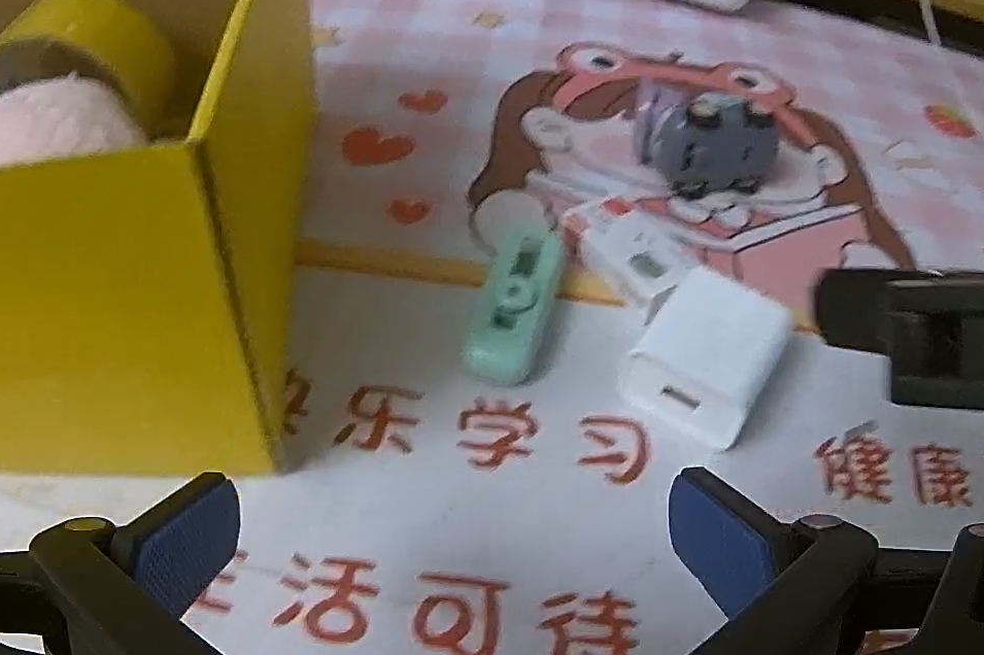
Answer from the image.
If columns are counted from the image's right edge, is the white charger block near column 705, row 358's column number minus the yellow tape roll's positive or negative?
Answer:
negative
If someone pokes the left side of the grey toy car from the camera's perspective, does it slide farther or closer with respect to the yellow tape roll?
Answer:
farther
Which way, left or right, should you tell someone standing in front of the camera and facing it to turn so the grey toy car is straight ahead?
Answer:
left
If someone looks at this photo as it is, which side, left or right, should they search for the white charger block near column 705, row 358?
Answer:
right
